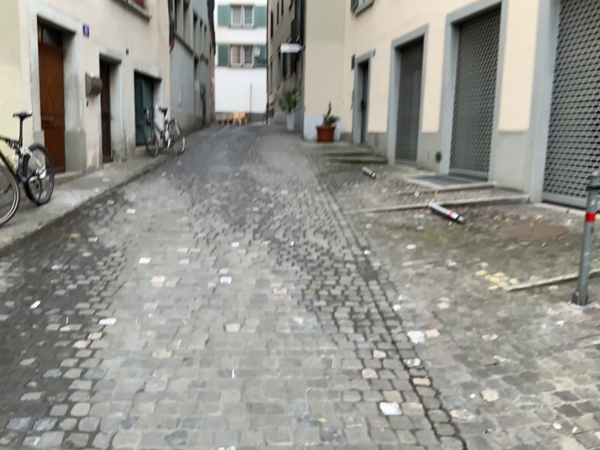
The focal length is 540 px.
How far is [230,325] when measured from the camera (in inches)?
127

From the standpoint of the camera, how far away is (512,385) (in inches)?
104

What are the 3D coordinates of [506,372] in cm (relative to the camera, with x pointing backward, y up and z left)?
(-276, -76, -106)

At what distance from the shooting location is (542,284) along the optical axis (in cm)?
378

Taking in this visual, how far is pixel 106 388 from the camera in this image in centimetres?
253

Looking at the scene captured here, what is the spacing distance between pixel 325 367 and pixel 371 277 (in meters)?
1.45

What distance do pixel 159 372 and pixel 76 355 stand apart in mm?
488

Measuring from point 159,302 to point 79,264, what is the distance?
108 centimetres

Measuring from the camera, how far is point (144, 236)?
16.4ft

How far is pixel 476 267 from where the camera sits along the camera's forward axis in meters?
4.22

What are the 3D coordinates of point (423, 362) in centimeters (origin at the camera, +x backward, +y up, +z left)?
(-287, -73, -66)

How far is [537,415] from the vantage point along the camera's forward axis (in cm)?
241

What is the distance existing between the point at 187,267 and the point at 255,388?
5.91ft

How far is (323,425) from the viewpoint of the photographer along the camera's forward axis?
2320 millimetres

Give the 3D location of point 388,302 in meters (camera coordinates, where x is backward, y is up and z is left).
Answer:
(-3.67, -0.53, -0.60)

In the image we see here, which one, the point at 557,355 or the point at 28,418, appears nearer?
the point at 28,418

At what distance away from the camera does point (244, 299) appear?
3.62 metres

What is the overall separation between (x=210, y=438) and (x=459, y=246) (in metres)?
3.18

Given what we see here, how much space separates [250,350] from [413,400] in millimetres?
913
